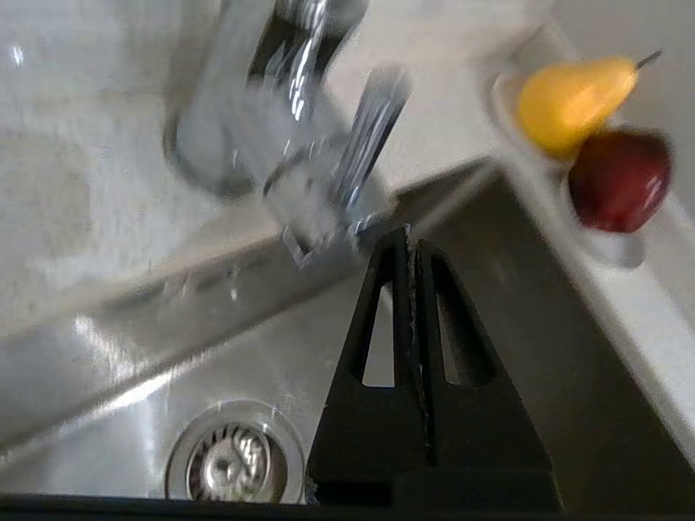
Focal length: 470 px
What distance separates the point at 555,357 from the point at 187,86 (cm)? Roughly 37.5 centimeters
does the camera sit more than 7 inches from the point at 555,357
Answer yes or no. Yes
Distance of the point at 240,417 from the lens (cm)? Roughly 40.3 centimeters
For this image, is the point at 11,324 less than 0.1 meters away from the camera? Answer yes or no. No
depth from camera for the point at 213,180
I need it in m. Roughly 0.224 meters
